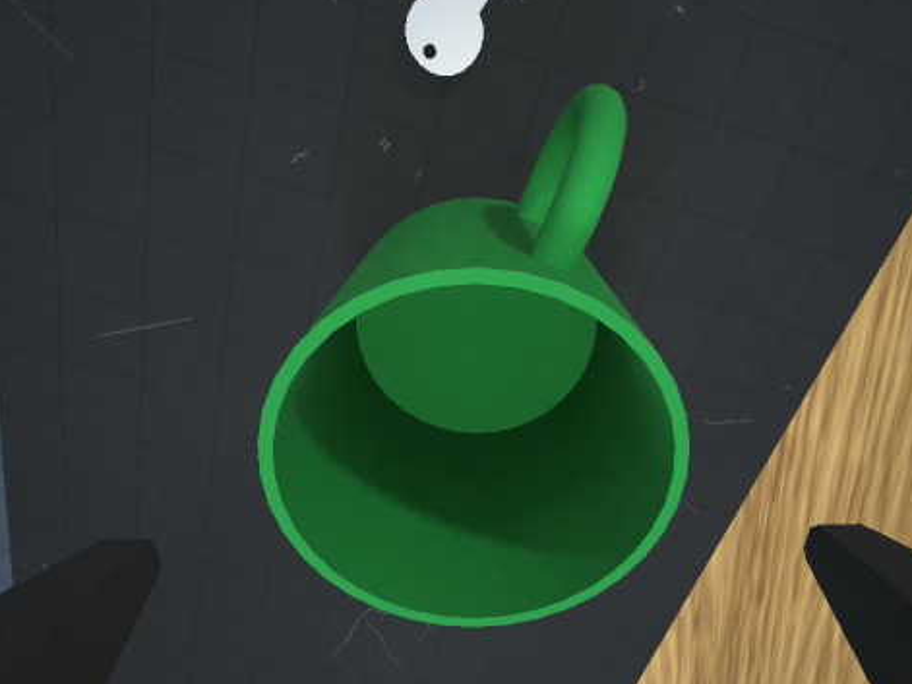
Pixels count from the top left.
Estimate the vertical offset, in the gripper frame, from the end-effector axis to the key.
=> 7.9 cm up
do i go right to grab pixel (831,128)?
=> yes
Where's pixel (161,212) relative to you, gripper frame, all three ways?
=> 10.5 cm to the left, 2.2 cm up, 12.5 cm forward
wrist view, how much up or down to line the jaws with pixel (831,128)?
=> 4.7 cm up
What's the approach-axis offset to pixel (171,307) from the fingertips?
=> about 12.4 cm
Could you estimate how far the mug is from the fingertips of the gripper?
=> about 12.8 cm
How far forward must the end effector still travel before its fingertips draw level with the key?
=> about 12.3 cm
